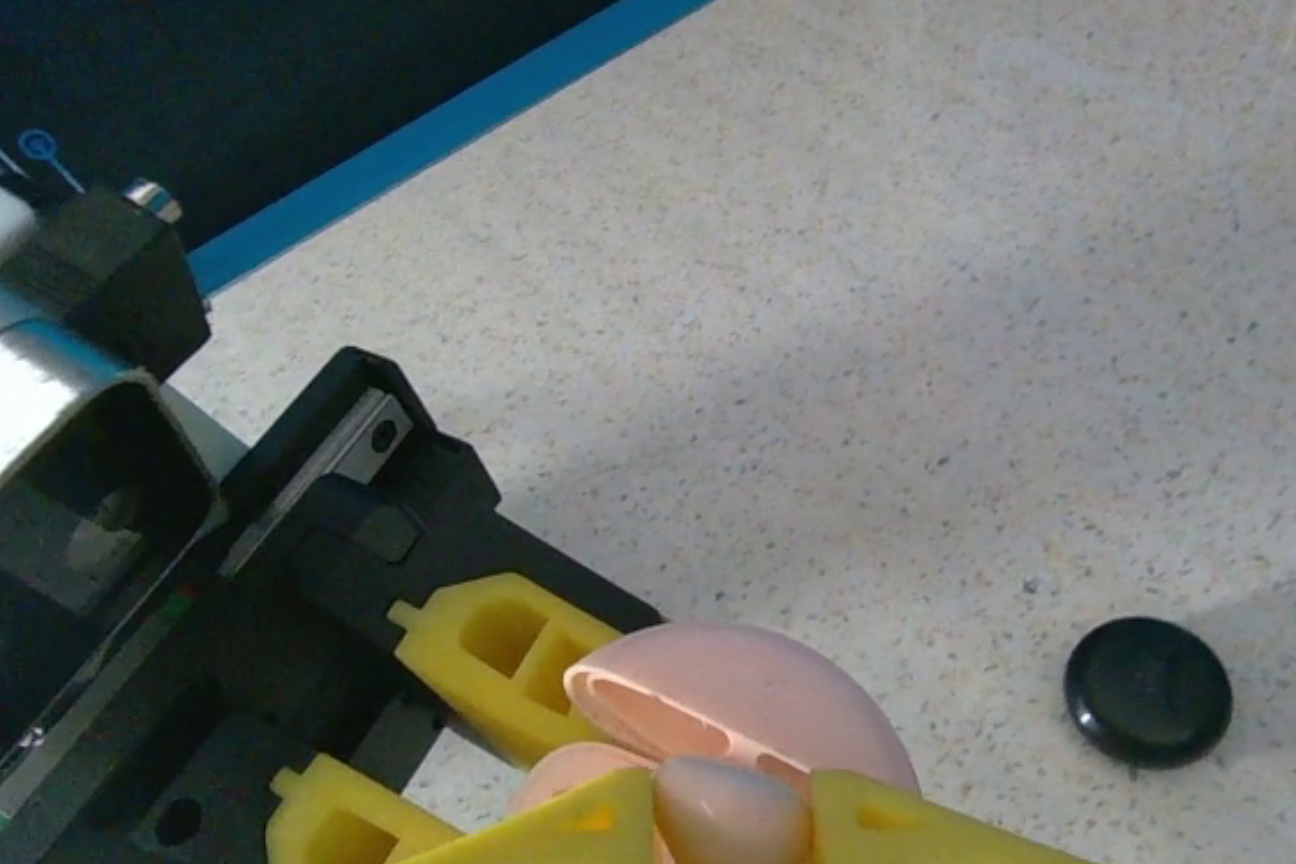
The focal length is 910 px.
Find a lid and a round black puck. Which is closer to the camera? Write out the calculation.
Lid: pixel (751, 698), depth ≈ 10.4 cm
Round black puck: pixel (1146, 687), depth ≈ 27.9 cm
Comparison: 10.4 < 27.9
Closer to the camera: lid
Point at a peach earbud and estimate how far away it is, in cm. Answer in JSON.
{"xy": [735, 825], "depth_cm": 8.1}
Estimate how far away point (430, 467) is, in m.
0.164
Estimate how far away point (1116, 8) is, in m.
0.521
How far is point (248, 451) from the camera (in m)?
0.144
